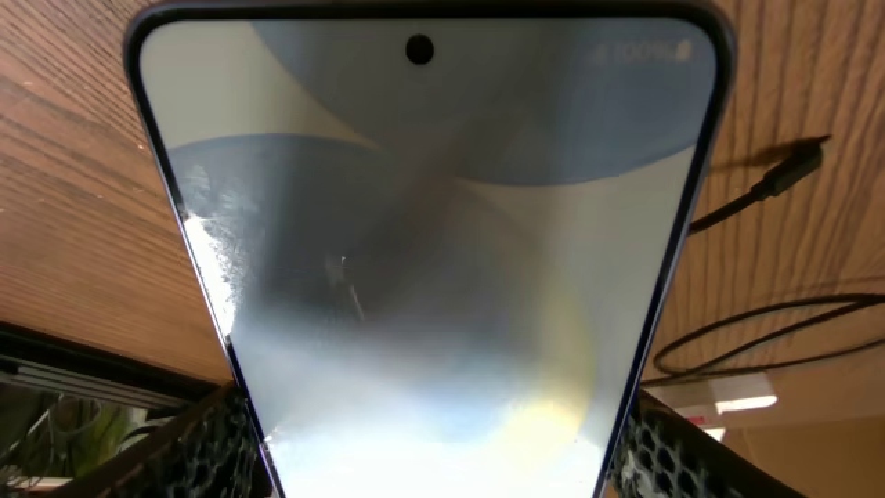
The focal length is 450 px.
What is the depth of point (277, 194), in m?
0.068
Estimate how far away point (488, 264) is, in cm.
7.3
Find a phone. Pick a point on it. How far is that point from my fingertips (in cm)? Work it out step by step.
Where the fingertips would meet: at (439, 409), depth ≈ 9.5 cm
Phone: at (432, 158), depth ≈ 6.5 cm
Forward = object depth − fingertip depth = 6.5 − 9.5 = -3.0 cm
Right of the fingertips ≈ -0.1 cm
Down from the fingertips ≈ -4.7 cm
Total distance = √(forward² + right² + down²) = √((-3.0)² + (-0.1)² + (-4.7)²) = 5.6 cm
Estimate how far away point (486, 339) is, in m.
0.080
